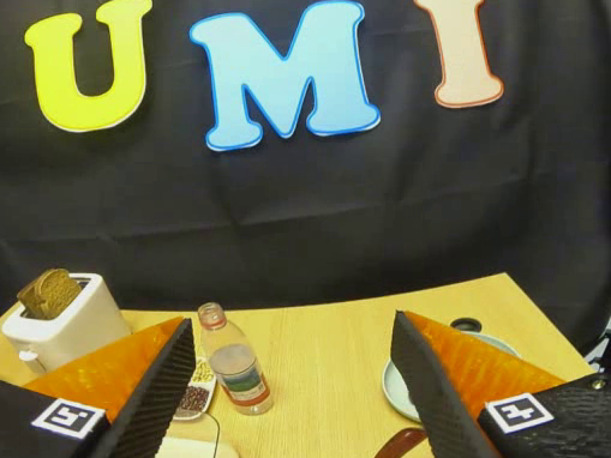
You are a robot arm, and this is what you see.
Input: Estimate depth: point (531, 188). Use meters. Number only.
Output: 0.762
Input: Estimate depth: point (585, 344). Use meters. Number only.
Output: 0.826
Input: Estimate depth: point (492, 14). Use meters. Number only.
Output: 0.666
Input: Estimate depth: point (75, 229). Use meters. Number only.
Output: 0.818
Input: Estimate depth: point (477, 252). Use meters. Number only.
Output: 0.811
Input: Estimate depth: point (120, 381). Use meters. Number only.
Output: 0.100
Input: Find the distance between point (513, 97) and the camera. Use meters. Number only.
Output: 0.712
